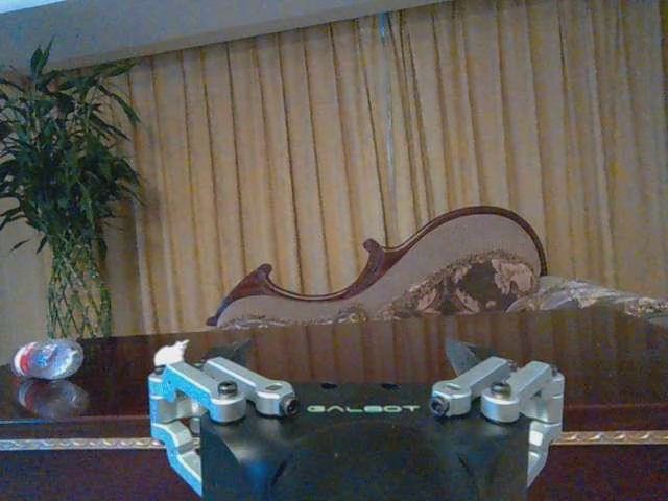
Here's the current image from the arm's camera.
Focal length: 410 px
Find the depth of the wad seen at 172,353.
Its depth is about 24.8in.
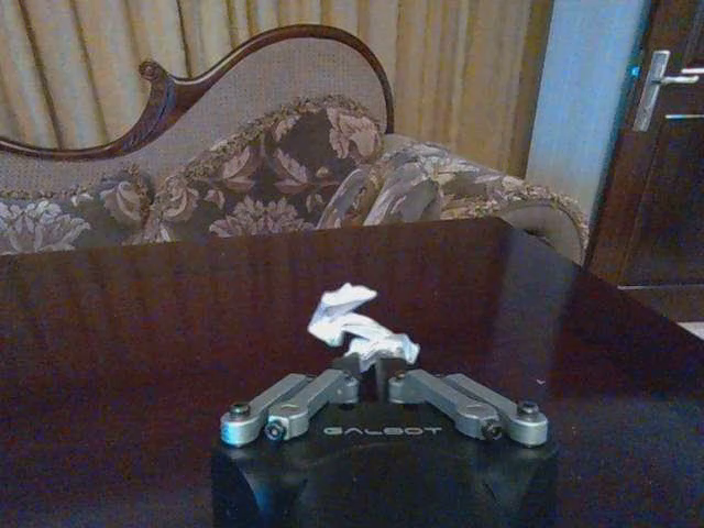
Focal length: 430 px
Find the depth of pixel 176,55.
Its depth is about 69.7in.
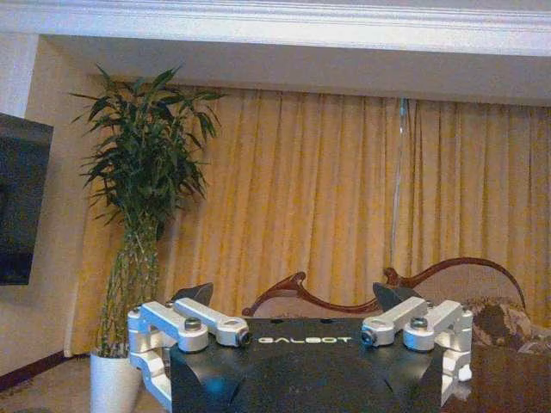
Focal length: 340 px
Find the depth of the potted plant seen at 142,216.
Its depth is about 81.8in.
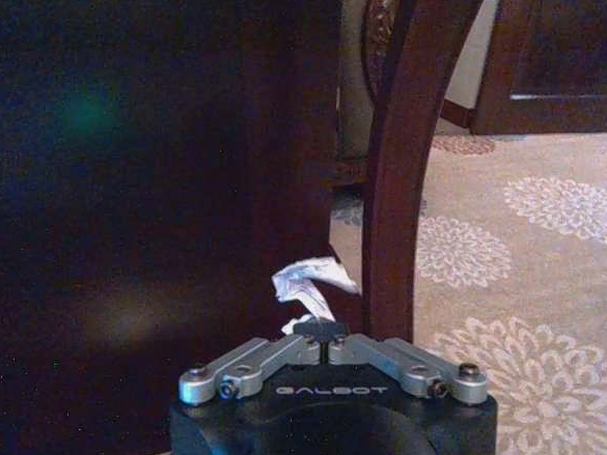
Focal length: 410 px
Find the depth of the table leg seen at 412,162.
Its depth is about 19.3in.
